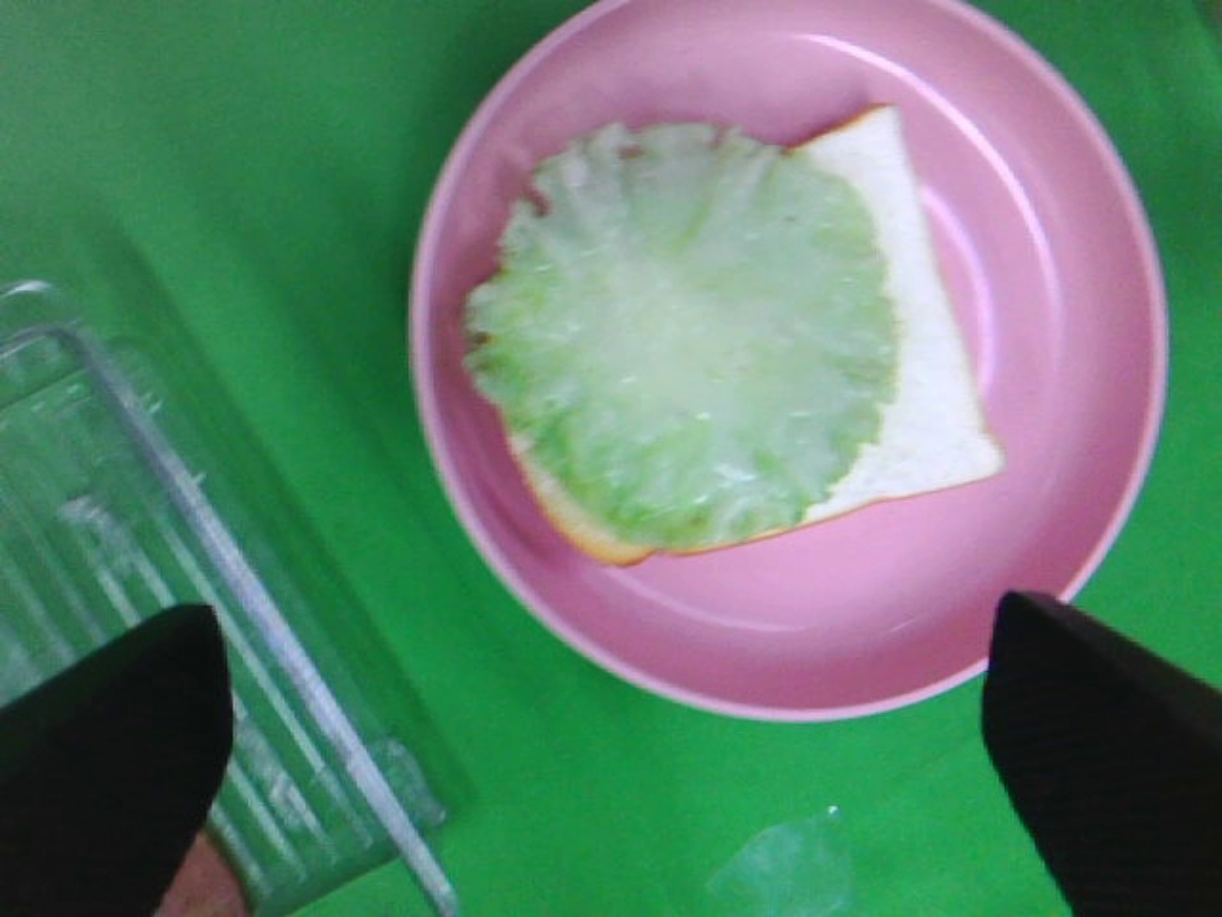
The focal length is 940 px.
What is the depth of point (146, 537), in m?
0.273
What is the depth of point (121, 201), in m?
0.263
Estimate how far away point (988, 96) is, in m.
0.268
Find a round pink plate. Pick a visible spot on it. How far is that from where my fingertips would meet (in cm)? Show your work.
Where the fingertips would meet: at (606, 664), depth ≈ 12.1 cm
Round pink plate: at (850, 616), depth ≈ 28.6 cm
Ahead = object depth - fingertip depth = 28.6 - 12.1 = 16.5 cm
Right of the fingertips ≈ 7.4 cm
Down from the fingertips ≈ 2.9 cm
Distance = sqrt(ahead^2 + right^2 + down^2) = sqrt(16.5^2 + 7.4^2 + 2.9^2) = 18.3 cm
